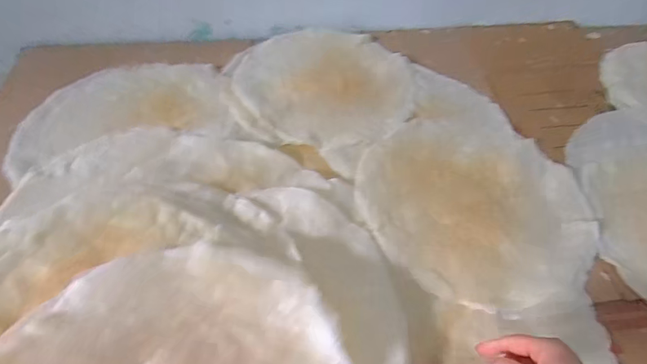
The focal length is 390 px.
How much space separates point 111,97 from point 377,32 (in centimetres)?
52.2

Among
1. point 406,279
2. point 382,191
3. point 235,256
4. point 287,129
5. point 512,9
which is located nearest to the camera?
point 235,256

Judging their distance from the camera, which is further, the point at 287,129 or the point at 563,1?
the point at 563,1

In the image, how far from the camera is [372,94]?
2.349ft

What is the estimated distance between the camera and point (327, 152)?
641 mm

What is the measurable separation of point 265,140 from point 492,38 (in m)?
0.516

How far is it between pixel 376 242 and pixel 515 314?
0.670 feet

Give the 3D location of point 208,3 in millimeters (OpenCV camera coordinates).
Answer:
(-225, -350, 768)

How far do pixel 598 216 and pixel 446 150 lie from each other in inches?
9.72

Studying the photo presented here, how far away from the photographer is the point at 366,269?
51.4 cm

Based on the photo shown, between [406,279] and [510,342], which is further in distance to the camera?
[406,279]

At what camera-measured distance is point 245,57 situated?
2.501ft

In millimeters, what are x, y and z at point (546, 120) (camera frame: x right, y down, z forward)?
(408, -113, 716)

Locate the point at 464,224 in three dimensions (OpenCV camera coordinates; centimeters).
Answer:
(21.1, 6.4, 58.7)

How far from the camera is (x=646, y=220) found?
0.590 meters

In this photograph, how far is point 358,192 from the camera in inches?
23.25

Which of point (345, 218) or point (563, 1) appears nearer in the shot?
point (345, 218)

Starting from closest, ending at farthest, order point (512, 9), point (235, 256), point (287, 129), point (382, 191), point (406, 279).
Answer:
point (235, 256) < point (406, 279) < point (382, 191) < point (287, 129) < point (512, 9)

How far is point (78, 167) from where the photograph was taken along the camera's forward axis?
577mm

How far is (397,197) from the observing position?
599 mm

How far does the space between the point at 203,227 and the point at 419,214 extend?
0.309m

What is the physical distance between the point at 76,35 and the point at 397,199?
0.657 meters

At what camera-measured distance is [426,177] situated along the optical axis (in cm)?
62.8
